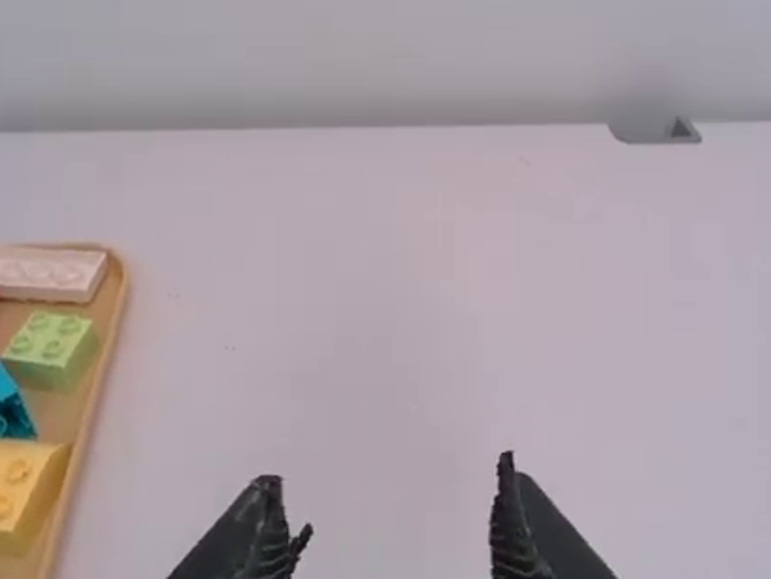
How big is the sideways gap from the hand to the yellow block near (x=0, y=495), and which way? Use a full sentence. The sideways correction needed to align the end effector with the yellow block near (x=0, y=495) is 14.9 cm left.
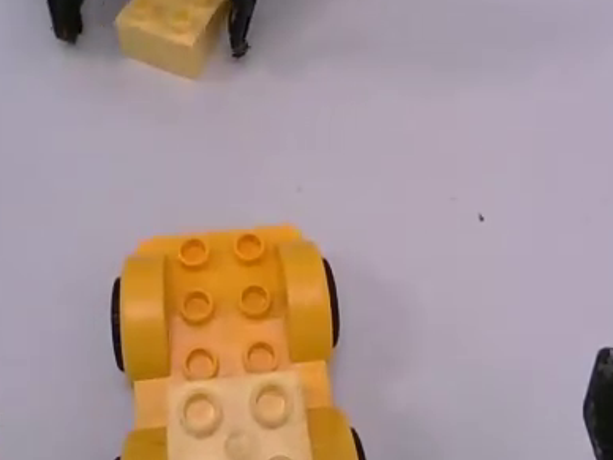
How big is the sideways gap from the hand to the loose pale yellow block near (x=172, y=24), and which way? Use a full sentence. The sideways correction needed to align the end effector with the loose pale yellow block near (x=172, y=24) is 4.2 cm left.
